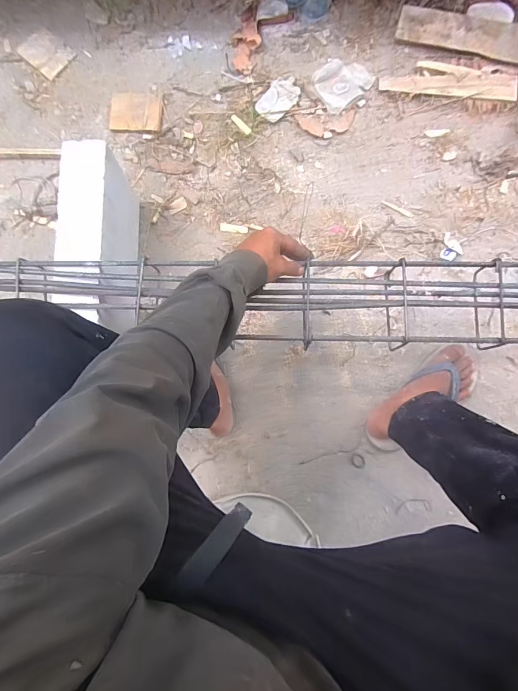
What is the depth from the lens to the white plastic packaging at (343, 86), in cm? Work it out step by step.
Opposite edges: (318, 98), (363, 66)
Actual size across the line of sight ≈ 12.6 cm
Size in the image = sqrt((363 - 318)^2 + (98 - 66)^2) = 55 px
Focal length ≈ 350 px
Distance = focal length * actual size / size in the image = 350 * 12.6 / 55 = 80.2 cm
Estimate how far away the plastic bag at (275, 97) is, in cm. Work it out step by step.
Opposite edges: (259, 115), (295, 79)
Actual size across the line of sight ≈ 11.7 cm
Size in the image = sqrt((295 - 259)^2 + (115 - 79)^2) = 51 px
Distance = focal length * actual size / size in the image = 350 * 11.7 / 51 = 80.3 cm
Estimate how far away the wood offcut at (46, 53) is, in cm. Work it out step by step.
Opposite edges: (26, 38), (63, 70)
Actual size across the line of sight ≈ 11.7 cm
Size in the image = sqrt((63 - 26)^2 + (70 - 38)^2) = 49 px
Distance = focal length * actual size / size in the image = 350 * 11.7 / 49 = 83.6 cm
